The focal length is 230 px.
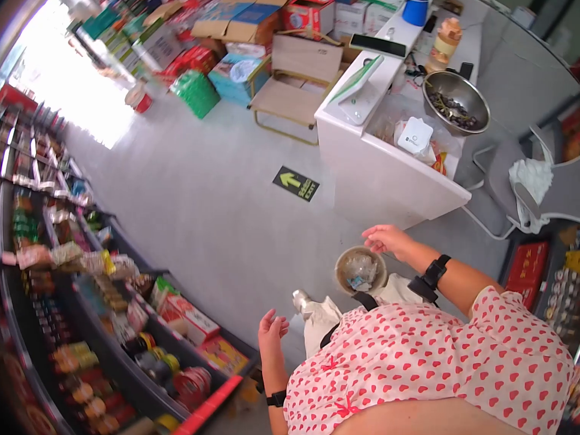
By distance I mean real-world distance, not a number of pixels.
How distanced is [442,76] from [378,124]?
0.949ft

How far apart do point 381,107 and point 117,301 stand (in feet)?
4.475

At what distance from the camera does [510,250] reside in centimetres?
98.0

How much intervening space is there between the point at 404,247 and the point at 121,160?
2207 mm

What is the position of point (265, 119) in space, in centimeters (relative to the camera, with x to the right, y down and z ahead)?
(-18.1, -67.3, 151.0)

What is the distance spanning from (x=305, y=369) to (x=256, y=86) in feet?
4.687

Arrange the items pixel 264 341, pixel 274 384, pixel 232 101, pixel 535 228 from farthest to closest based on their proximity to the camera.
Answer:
pixel 232 101
pixel 535 228
pixel 264 341
pixel 274 384

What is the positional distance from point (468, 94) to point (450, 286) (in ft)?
2.018

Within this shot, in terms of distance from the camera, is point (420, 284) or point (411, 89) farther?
point (411, 89)

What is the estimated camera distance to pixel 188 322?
1.087 meters

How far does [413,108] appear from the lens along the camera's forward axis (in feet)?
1.876

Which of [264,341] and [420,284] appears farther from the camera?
[264,341]

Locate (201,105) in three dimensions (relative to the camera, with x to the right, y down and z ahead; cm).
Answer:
(-65.4, -80.3, 146.1)

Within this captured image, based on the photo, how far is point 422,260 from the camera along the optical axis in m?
0.420

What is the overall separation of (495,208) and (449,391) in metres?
1.521

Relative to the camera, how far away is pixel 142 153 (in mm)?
1650

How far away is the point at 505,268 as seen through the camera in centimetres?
95.8

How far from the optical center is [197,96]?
1.392 m

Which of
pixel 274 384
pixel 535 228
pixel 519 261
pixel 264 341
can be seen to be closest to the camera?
pixel 274 384

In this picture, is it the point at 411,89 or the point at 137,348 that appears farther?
the point at 137,348

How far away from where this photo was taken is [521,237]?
86.3 cm

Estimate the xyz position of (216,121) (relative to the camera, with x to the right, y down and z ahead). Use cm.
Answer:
(-55.9, -70.8, 157.8)

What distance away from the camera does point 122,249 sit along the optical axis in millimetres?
1418
